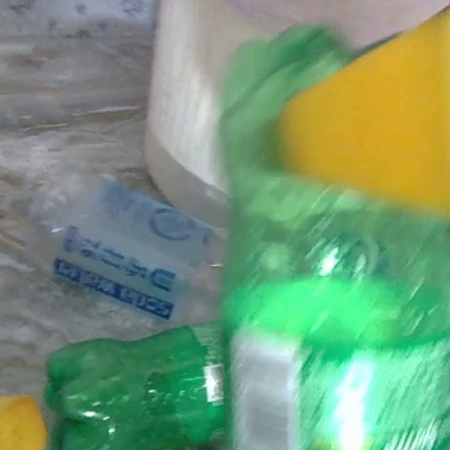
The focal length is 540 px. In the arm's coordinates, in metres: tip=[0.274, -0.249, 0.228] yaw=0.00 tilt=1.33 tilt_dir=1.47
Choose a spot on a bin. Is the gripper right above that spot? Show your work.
Bin: pixel (187, 98)
Spot straight below the gripper: below the image
Gap right in the image ≈ -0.043 m
Gap up in the image ≈ 0.273 m
Image right, in the arm's axes = (cos(yaw), sin(yaw)) = (cos(0.00), sin(0.00)) = (1.000, 0.000)
Image up, in the arm's axes = (-sin(yaw), cos(yaw)) = (0.000, 1.000)
Move = gap right * image right + gap up * image up = -0.043 * (1.000, 0.000) + 0.273 * (0.000, 1.000) = (-0.043, 0.273) m
New position = tip + move = (0.274, -0.249) + (-0.043, 0.273) = (0.231, 0.024) m
Distance to move = sqrt((-0.043)^2 + 0.273^2) = 0.276 m
Lined up (within 0.02 m)? 0.276 >= 0.02, so no
